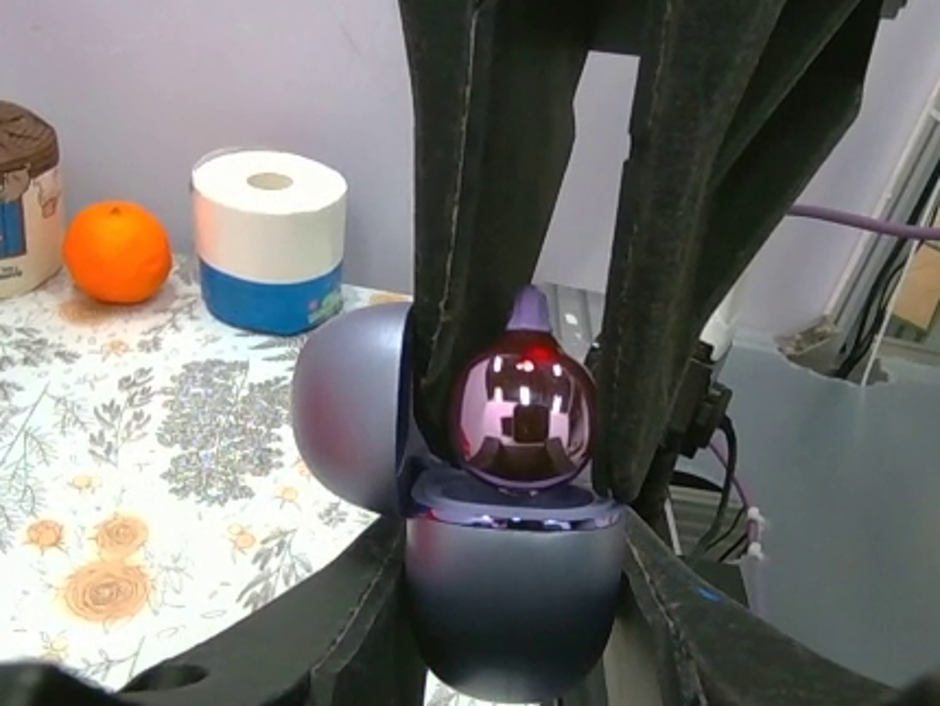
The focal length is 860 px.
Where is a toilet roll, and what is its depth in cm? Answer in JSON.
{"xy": [267, 208], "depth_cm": 61.3}
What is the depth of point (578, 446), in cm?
10.2
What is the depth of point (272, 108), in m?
0.715
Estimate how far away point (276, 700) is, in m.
0.061
